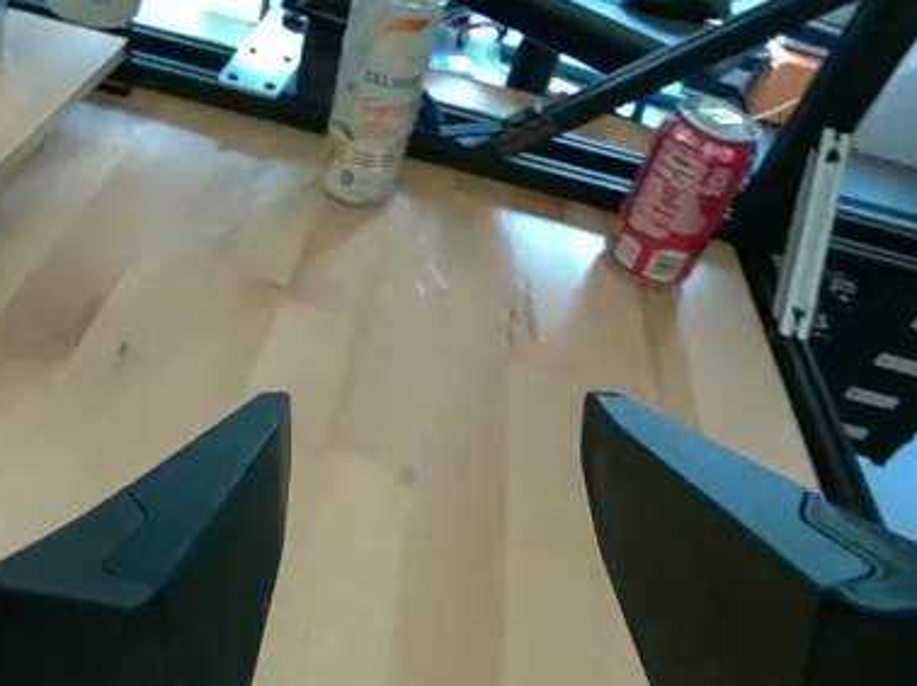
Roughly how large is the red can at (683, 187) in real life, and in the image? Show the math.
Real size ≈ 12.8 cm
Opposite edges: (639, 277), (727, 102)
Apparent size = √((727 − 639)² + (277 − 102)²) = 196 px
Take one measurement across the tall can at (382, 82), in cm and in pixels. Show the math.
Real size ≈ 5.7 cm
Opposite edges: (339, 72), (424, 93)
Apparent size = √((424 − 339)² + (93 − 72)²) = 88 px
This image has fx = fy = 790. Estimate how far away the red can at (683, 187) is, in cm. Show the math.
Depth = focal length × real size / apparent size = 790 × 12.8 / 196 = 51.6 cm
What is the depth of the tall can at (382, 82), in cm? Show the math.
Depth = focal length × real size / apparent size = 790 × 5.7 / 88 = 51.2 cm
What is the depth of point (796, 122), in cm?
56.7
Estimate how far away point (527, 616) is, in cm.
34.6
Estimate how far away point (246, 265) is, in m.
0.488
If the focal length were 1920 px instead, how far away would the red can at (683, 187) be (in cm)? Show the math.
Depth = focal length × real size / apparent size = 1920 × 12.8 / 196 = 125.4 cm
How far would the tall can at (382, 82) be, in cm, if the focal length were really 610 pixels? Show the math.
Depth = focal length × real size / apparent size = 610 × 5.7 / 88 = 39.5 cm
